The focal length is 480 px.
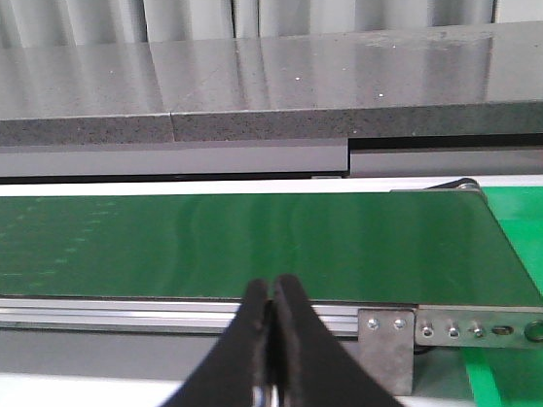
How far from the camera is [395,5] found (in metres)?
1.12

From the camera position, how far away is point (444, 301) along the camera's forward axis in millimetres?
292

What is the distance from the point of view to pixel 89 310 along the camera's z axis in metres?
0.32

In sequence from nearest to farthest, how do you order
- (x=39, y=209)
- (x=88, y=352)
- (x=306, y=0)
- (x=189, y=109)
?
(x=88, y=352), (x=39, y=209), (x=189, y=109), (x=306, y=0)

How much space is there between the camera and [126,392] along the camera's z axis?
339 mm

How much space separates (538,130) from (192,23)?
0.87m

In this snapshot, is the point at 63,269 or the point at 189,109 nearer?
the point at 63,269

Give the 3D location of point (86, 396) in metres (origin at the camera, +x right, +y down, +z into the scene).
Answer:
(-0.128, 0.133, 0.338)

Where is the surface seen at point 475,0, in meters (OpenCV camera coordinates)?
(0.464, -0.463, 1.086)

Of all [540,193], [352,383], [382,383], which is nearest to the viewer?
[352,383]

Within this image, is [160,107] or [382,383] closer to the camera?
[382,383]

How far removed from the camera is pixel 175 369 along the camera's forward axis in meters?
0.35

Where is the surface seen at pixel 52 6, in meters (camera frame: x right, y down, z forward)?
(-0.566, -0.510, 1.224)

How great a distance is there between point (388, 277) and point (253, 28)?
0.96m

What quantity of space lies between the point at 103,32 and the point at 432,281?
1154mm

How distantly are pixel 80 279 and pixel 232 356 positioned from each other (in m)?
0.29

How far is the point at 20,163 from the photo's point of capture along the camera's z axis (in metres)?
0.67

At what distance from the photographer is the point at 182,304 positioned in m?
0.31

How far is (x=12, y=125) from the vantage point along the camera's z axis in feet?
2.06

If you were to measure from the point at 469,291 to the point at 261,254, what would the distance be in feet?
0.46

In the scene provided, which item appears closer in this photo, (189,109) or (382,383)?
(382,383)

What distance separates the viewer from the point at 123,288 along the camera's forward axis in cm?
32.5

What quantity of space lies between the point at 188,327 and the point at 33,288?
0.368 ft
